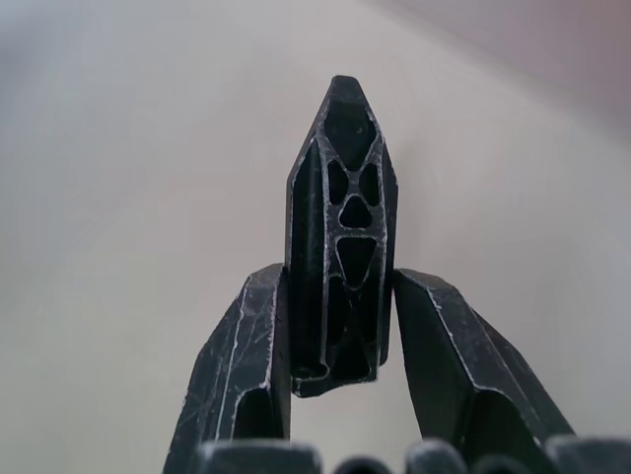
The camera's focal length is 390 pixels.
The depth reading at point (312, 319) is 8.3 cm.
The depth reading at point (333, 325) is 8.2 cm.
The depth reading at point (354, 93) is 9.2 cm.
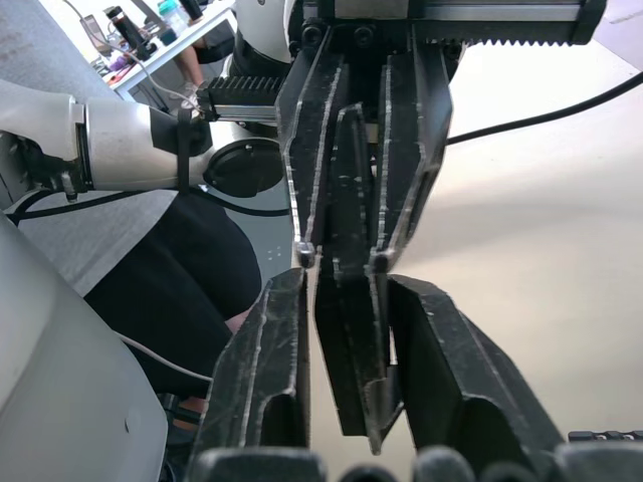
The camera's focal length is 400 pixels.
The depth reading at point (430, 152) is 8.4 cm.
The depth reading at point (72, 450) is 21.7 cm.
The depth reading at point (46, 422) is 20.7 cm.
